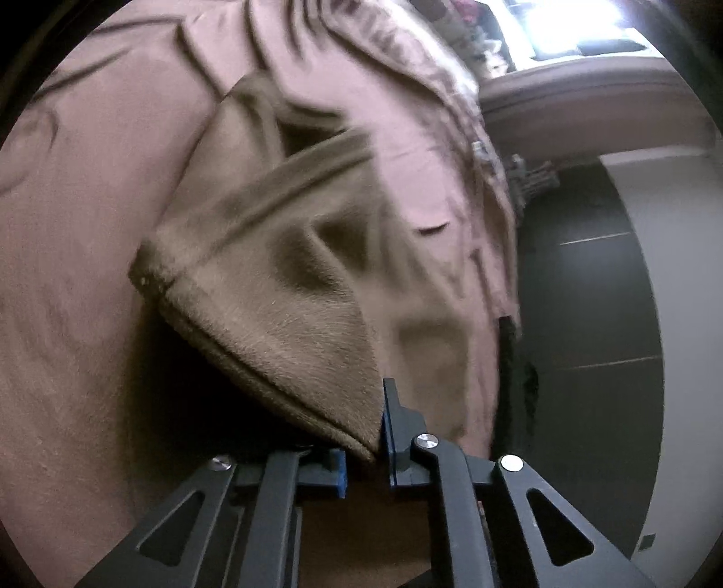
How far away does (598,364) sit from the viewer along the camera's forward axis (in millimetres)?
997

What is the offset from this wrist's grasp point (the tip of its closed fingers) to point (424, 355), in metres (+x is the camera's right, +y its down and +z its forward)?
(0.050, 0.000, 0.089)

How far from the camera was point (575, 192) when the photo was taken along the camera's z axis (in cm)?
121.4

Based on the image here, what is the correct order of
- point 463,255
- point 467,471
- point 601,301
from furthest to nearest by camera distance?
point 601,301 > point 463,255 > point 467,471

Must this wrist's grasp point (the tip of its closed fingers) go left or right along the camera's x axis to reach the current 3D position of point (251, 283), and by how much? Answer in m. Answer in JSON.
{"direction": "left", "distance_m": 0.035}

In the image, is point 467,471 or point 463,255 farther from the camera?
point 463,255

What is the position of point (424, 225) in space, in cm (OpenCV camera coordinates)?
(6.5, -9.1, 28.1)

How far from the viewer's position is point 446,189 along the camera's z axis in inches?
14.20

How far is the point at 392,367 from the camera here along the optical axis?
0.19 meters

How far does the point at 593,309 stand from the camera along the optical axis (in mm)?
1072

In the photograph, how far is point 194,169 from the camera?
0.10 metres

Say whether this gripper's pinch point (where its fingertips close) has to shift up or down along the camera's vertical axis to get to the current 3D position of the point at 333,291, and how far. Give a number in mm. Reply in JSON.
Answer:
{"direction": "up", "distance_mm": 42}

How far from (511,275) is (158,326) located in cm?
67.1

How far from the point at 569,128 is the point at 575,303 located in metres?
0.99

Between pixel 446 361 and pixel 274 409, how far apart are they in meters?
0.19

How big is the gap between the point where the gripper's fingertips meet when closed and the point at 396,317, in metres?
0.08

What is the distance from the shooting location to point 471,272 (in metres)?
0.36

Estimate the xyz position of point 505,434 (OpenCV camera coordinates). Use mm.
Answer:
(237, 203, 388)

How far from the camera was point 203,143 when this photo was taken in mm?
101

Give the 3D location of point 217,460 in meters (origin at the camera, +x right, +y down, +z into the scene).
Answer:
(-0.042, 0.043, 0.065)

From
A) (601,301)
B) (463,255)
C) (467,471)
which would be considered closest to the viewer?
(467,471)

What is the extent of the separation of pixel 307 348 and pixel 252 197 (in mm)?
59

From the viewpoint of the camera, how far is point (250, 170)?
110 mm

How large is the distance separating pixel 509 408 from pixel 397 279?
0.35m

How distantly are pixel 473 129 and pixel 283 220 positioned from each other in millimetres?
634

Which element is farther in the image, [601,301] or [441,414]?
[601,301]

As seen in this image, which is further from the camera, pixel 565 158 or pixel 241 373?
pixel 565 158
